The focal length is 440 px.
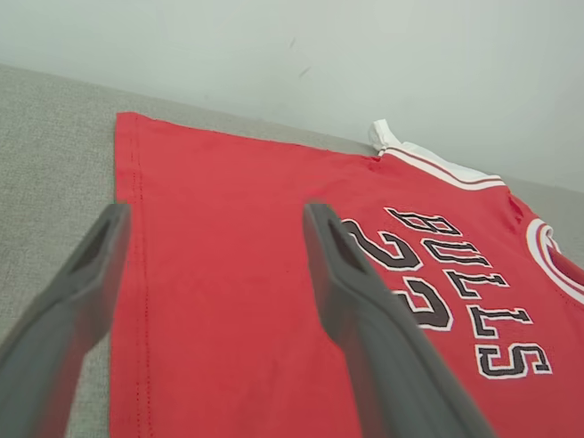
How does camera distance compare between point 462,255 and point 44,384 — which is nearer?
point 44,384

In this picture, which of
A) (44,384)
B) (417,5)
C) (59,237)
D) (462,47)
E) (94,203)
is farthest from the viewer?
(462,47)

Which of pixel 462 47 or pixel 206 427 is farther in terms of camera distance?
pixel 462 47

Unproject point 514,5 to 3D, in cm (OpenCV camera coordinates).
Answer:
(29.7, -28.7, 60.7)

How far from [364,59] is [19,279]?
52.8cm

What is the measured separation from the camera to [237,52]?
0.54 m

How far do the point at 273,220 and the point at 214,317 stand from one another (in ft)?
0.30

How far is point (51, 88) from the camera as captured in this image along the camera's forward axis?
1.081 ft

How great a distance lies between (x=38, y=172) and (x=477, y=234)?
1.165 ft

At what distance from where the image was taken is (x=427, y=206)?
409 mm

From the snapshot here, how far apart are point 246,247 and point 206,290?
4.4 cm

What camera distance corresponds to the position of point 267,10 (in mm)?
514

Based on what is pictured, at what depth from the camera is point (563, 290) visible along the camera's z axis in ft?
1.28

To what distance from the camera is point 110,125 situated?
316 millimetres

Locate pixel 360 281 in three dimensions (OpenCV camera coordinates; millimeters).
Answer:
(12, 11, 84)

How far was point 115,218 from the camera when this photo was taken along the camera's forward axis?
9.3 cm

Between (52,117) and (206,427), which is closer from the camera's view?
(206,427)

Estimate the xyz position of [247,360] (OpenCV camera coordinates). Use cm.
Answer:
(-2.3, 7.0, 22.3)

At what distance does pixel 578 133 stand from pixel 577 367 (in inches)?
24.23

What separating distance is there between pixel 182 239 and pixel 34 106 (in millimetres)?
169

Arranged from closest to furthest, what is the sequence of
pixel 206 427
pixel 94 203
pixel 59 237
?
pixel 206 427, pixel 59 237, pixel 94 203

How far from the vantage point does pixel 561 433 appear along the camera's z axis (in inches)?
11.25

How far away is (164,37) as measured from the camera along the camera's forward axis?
1.635ft
